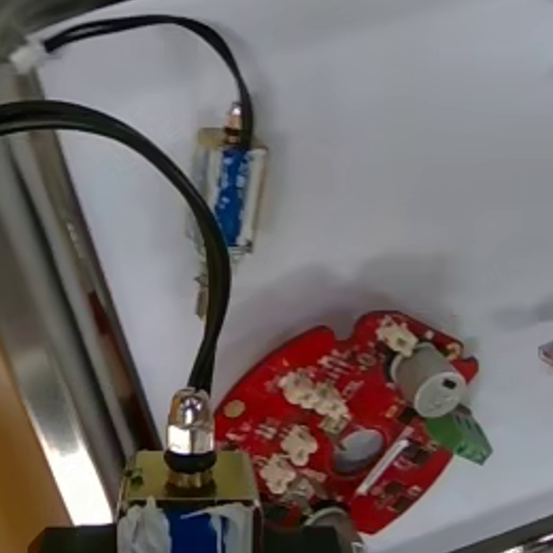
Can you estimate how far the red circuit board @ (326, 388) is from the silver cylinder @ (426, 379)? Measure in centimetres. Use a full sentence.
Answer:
Measured point to point, the silver cylinder @ (426, 379) and the red circuit board @ (326, 388) are 2.8 centimetres apart.
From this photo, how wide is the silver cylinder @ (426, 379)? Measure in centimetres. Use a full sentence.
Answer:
The silver cylinder @ (426, 379) measures 1.9 centimetres across.
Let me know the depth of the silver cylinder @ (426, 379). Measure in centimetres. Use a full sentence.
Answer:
The range from the camera to the silver cylinder @ (426, 379) is 22.7 centimetres.
